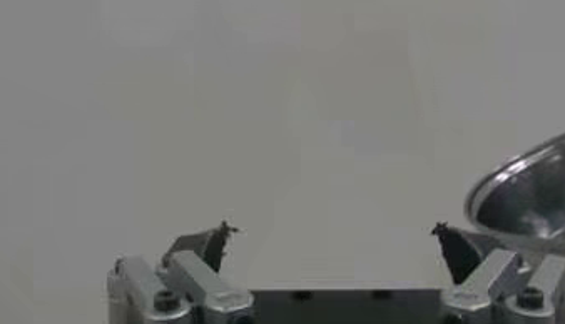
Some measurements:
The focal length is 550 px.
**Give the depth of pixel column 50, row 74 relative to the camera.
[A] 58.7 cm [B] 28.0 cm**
A

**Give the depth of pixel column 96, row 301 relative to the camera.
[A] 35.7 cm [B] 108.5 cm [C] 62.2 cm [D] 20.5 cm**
C

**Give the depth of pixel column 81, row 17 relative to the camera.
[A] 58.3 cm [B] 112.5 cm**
A

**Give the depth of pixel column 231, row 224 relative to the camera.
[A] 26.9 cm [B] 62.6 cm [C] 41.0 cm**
B

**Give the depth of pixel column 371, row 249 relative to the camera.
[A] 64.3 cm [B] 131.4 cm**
A

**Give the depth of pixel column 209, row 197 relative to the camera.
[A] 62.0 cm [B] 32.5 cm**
A

